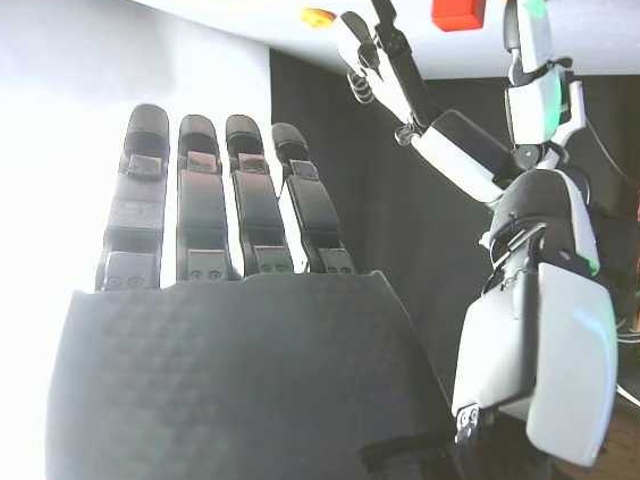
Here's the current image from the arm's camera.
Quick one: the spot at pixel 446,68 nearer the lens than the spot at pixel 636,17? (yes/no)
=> No.
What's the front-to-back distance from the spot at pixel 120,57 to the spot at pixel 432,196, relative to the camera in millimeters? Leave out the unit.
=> 373
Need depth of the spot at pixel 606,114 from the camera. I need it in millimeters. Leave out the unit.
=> 631
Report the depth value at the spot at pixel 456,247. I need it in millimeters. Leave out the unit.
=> 811
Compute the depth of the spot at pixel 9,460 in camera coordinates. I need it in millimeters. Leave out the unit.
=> 381
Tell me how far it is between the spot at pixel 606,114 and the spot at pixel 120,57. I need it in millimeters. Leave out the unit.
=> 789
